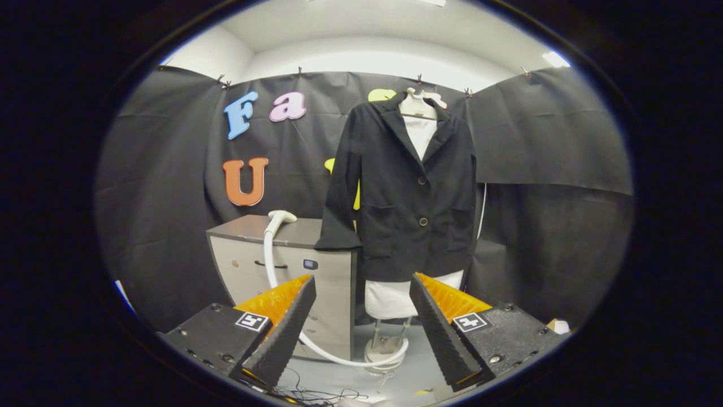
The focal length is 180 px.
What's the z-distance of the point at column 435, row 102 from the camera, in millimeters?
486

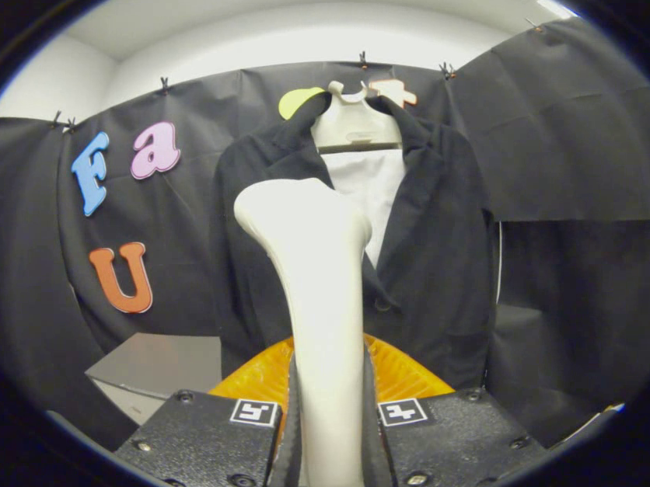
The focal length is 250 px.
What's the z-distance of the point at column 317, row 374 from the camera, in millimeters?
99

